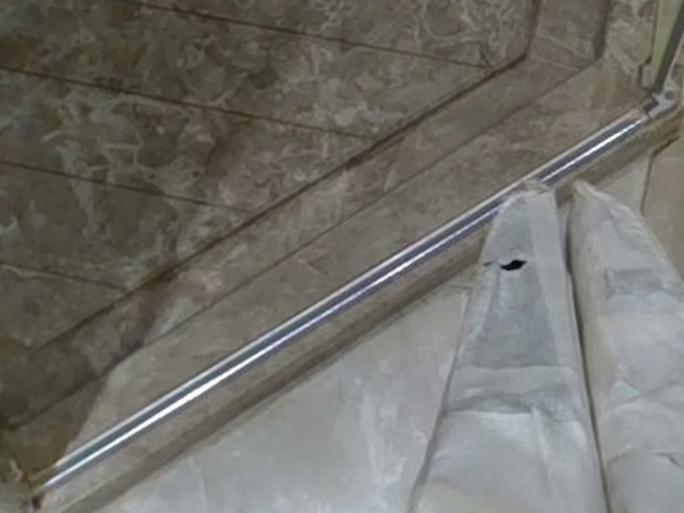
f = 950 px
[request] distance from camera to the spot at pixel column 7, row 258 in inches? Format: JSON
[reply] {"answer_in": 28.2}
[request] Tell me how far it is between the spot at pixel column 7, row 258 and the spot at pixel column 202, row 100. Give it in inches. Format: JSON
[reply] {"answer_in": 7.1}
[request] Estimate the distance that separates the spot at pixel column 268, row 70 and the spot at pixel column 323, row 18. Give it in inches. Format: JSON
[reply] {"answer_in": 2.4}
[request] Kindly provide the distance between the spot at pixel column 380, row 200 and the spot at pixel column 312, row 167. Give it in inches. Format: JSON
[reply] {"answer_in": 2.3}
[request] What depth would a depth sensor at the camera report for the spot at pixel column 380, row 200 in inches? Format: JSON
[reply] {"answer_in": 27.4}
